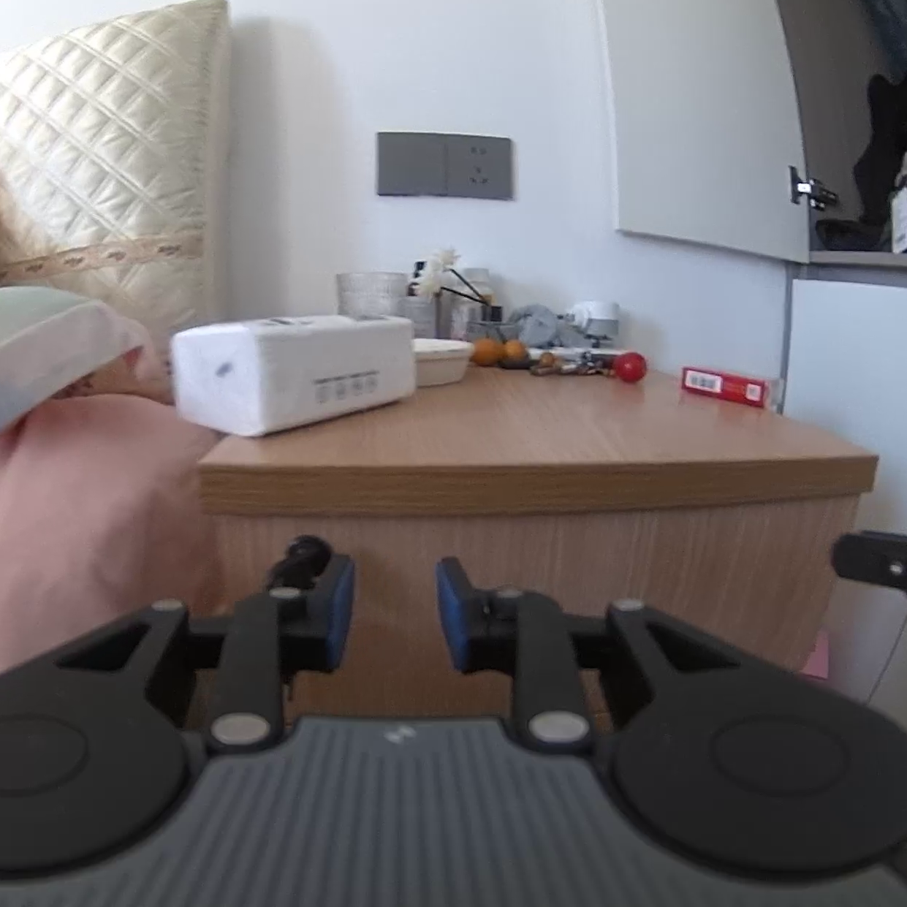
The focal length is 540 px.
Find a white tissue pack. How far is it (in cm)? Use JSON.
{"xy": [256, 377], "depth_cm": 26.9}
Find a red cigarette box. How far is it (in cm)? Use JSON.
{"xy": [747, 390], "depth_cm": 38.7}
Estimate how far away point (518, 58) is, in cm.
58.4
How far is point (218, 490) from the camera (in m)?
0.24
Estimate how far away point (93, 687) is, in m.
0.06
